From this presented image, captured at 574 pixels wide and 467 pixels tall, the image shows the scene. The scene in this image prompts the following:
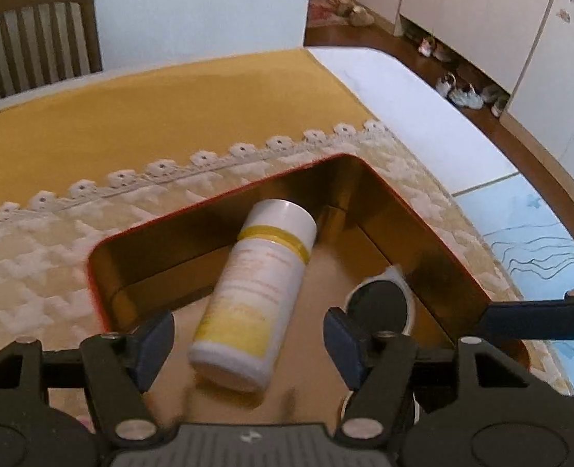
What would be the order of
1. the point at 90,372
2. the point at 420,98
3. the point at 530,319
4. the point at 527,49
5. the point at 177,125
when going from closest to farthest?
the point at 90,372 < the point at 530,319 < the point at 177,125 < the point at 420,98 < the point at 527,49

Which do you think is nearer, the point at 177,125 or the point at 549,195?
the point at 177,125

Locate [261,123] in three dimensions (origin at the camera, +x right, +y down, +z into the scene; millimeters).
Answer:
(-23, -104, 356)

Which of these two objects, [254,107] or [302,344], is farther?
[254,107]

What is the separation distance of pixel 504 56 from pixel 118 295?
2.132 metres

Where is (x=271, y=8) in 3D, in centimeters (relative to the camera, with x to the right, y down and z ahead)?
(-3.5, -71.4, 108.3)

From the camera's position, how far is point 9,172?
0.282 metres

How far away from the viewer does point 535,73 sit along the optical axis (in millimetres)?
1509

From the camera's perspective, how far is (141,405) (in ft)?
0.220

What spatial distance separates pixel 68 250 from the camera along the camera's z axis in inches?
9.74

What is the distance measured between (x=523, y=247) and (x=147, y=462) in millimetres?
355

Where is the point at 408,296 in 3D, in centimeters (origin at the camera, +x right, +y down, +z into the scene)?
(7.4, 3.8, 22.6)

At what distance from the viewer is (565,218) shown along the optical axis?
1.472 meters

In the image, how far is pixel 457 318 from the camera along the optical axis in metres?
0.220

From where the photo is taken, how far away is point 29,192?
272mm

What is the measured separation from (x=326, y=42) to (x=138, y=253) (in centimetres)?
229.7

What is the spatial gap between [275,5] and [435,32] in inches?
55.71

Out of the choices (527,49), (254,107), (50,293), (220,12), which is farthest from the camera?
(527,49)

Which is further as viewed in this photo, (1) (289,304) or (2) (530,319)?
(1) (289,304)

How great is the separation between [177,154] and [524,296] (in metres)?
0.319

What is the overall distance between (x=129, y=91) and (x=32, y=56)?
0.752 meters

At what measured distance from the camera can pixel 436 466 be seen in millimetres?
48

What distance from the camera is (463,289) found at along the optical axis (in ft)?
0.682
